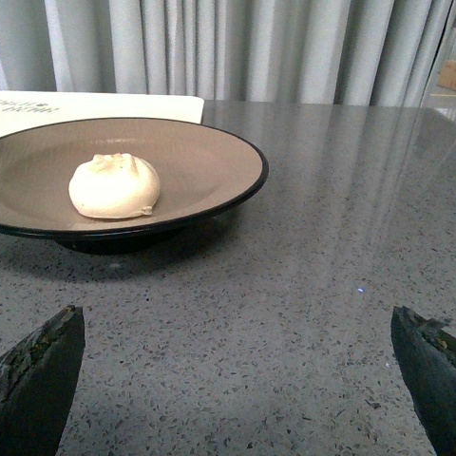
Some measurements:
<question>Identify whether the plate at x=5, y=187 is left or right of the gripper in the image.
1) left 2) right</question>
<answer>1) left</answer>
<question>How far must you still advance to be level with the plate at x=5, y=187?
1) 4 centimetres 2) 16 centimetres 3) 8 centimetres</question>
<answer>2) 16 centimetres</answer>
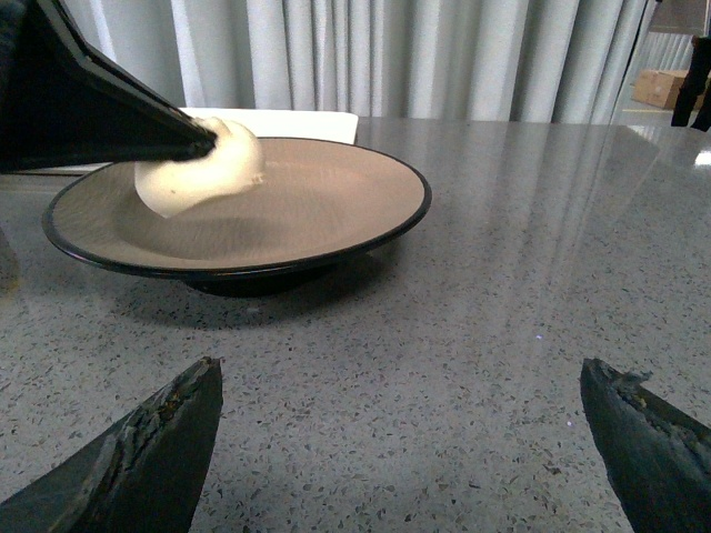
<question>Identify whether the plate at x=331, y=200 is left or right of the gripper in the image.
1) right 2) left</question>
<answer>2) left</answer>
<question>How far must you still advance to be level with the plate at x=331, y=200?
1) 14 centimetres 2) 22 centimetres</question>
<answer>2) 22 centimetres</answer>
